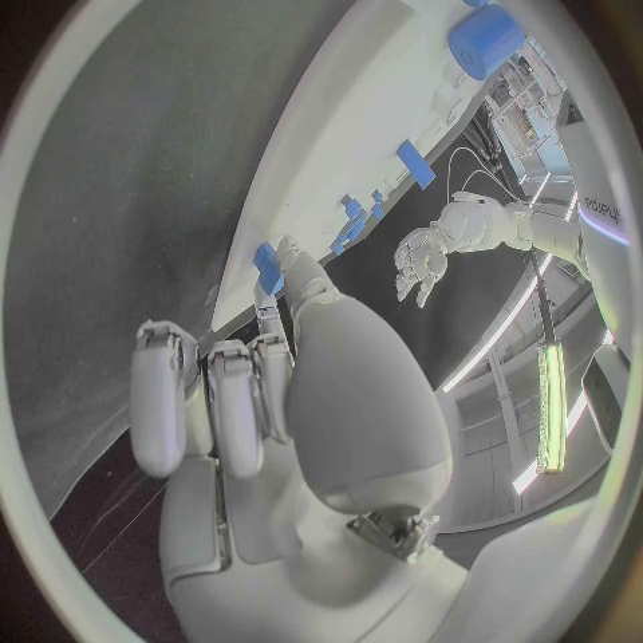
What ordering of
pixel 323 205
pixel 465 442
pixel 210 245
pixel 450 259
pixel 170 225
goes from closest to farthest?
pixel 170 225
pixel 210 245
pixel 323 205
pixel 450 259
pixel 465 442

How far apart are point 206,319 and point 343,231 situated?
0.711 feet

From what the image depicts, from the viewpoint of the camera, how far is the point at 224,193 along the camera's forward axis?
0.064 metres

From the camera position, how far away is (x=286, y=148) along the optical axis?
0.061 metres

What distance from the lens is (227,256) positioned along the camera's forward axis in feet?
0.345

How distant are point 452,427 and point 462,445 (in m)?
0.351

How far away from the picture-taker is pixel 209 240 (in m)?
0.080

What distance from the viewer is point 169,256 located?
6.4 centimetres

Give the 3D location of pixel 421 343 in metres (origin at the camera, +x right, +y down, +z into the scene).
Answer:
(0.752, 0.127, 1.154)

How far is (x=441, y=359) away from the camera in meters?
1.155

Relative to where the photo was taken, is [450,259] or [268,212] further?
[450,259]

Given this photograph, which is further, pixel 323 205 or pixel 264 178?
pixel 323 205

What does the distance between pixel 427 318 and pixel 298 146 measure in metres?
1.296

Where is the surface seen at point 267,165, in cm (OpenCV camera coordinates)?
(-2.1, -5.4, 6.6)

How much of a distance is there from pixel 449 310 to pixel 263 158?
1.367 m

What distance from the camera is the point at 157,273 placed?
0.064m

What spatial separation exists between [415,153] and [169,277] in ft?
0.637

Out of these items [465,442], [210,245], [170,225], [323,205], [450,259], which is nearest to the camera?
[170,225]

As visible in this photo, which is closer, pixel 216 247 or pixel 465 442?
pixel 216 247

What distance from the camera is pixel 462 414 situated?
2.039m

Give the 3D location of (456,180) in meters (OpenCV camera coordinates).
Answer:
(0.657, -0.529, 0.592)

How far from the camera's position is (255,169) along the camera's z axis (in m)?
0.068

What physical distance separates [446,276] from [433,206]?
0.478 m
